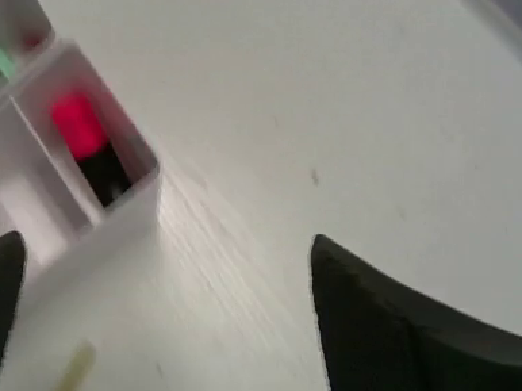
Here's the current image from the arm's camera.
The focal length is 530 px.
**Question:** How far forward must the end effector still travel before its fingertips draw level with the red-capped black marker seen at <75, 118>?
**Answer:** around 16.0 cm

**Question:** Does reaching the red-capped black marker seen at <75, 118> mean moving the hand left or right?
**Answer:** left

